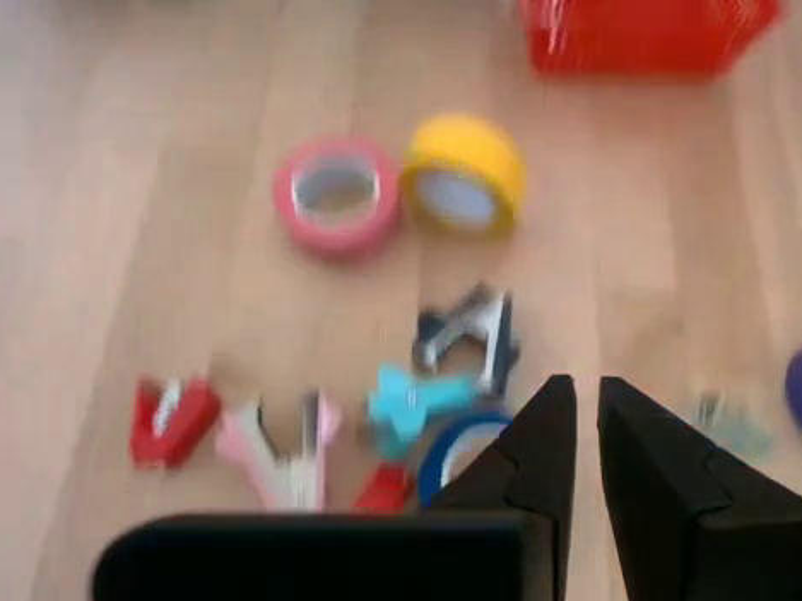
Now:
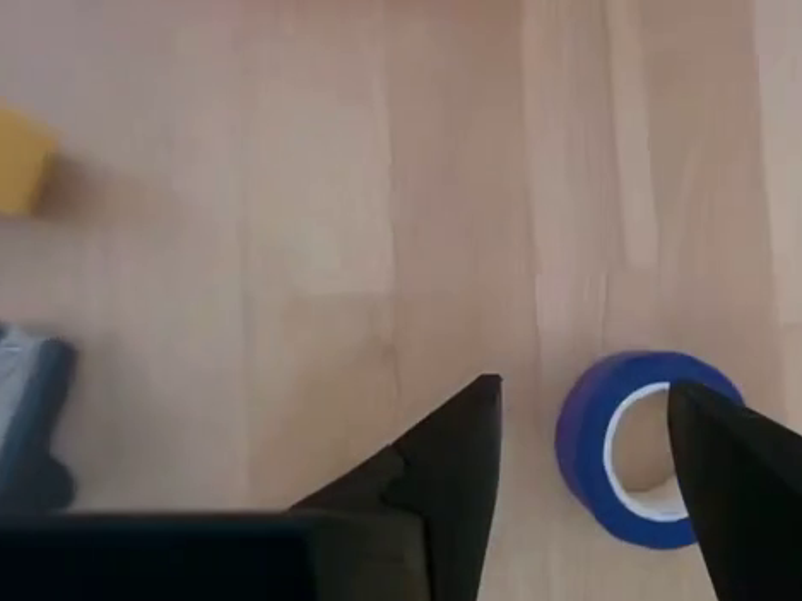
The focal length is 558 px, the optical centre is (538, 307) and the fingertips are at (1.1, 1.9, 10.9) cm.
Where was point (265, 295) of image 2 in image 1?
[608, 286]
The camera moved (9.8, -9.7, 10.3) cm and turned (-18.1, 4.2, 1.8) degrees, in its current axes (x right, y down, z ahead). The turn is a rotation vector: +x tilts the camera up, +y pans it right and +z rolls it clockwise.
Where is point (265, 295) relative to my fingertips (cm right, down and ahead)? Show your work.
In image 1: (608, 286)
Lens distortion: small
Corrected for the turn = (608, 286) rotated by (18.1, -4.2, -1.8) degrees = (566, 100)
Disparity in x = 566 - 265 = 301 px
Pixels from centre = 566 - 538 = 28 px
Depth = (focal length · move right - pixels from centre · move ahead) / disparity = (558 · 9.8 - 28 · 10.3) / 301 = (5468.4 - 288.4) / 301 = 5180 / 301 = 17.2 cm
Right of the camera = (x - centre x) · depth / focal length = (265 - 538) · 17.2 / 558 = -8.4 cm
Down from the camera = (y - centre y) · depth / focal length = (295 - 307) · 17.2 / 558 = -0.4 cm
From the fingertips = (right, down, depth) - fingertips = (-8.4, -0.4, 17.2) - (1.1, 1.9, 10.9) = (-9.5, -2.3, 6.3) cm
Would closing now pinch that exact spot? no
